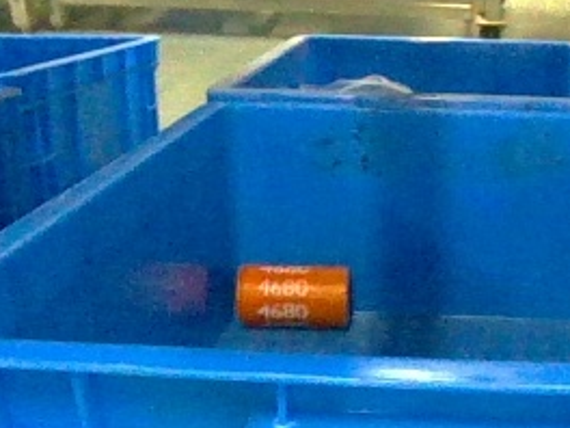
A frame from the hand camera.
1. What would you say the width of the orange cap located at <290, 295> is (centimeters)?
4 cm
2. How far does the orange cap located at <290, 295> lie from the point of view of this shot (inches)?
24 in
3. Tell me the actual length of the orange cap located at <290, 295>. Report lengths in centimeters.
8 cm
